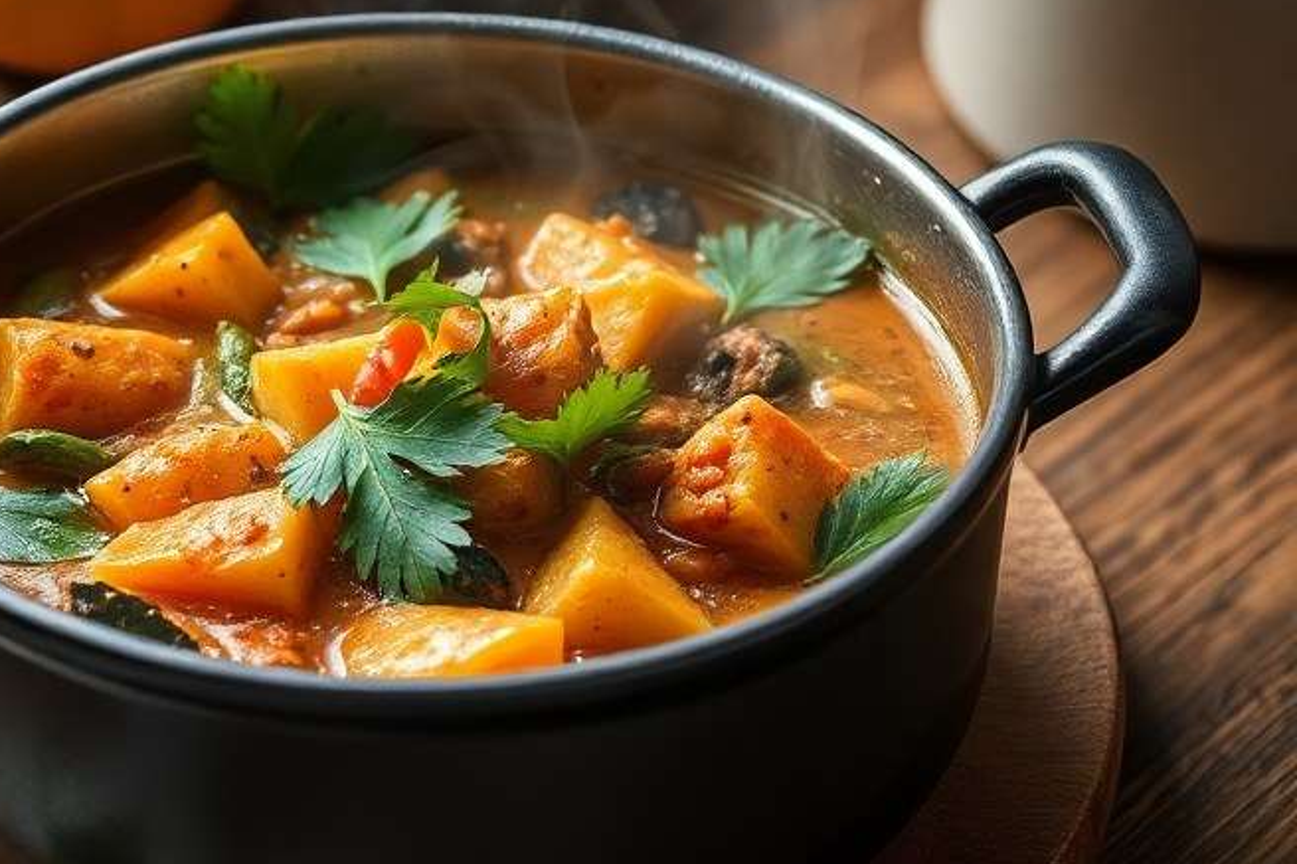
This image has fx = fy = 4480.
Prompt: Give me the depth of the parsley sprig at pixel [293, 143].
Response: 97.6 cm

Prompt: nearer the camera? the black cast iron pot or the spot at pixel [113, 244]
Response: The black cast iron pot

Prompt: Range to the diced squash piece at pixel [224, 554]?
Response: 86.5 cm

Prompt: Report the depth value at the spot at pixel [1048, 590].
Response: 96.4 cm

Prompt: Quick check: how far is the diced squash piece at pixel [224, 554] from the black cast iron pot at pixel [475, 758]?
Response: 8.8 cm

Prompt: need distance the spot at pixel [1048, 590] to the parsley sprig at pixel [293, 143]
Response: 19.0 cm

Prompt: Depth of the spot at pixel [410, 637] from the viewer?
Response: 84.4 cm

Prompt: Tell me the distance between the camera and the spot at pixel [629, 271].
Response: 94.5 cm

